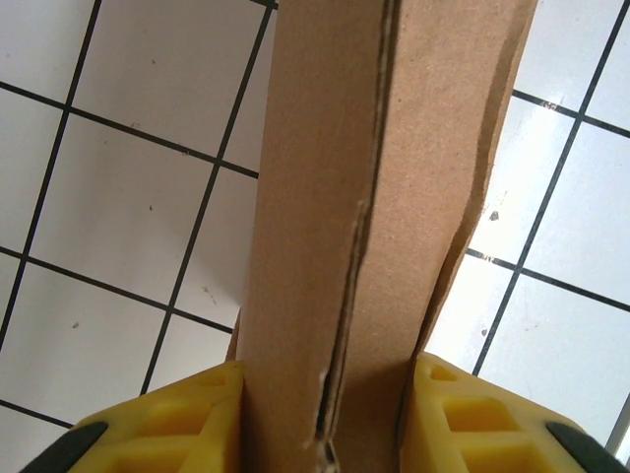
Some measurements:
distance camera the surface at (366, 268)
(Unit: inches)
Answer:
approx. 2.7 in
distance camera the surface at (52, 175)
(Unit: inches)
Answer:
approx. 9.6 in
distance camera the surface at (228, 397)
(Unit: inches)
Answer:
approx. 2.8 in
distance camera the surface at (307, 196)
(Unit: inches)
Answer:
approx. 2.6 in
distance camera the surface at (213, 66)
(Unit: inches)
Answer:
approx. 9.3 in
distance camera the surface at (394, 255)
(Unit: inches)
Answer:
approx. 2.8 in
